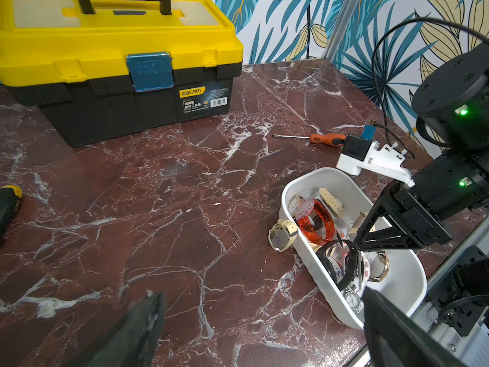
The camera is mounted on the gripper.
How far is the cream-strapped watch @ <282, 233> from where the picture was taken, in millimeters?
321 mm.
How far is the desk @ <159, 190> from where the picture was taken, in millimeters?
373 mm.
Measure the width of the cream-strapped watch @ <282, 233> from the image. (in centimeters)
4.2 cm.
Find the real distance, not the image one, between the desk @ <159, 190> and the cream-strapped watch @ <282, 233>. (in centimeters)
23.2 cm.
